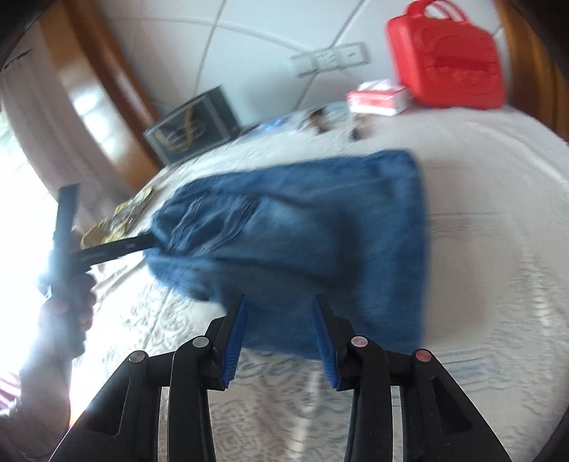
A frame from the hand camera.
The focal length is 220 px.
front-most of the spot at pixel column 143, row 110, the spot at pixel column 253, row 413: the spot at pixel column 253, row 413
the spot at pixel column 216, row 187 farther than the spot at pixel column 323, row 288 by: 17.7 centimeters
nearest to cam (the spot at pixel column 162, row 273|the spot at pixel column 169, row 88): the spot at pixel column 162, row 273
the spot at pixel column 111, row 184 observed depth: 121.3 centimeters
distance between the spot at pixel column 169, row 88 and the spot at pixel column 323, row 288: 102.7 centimeters
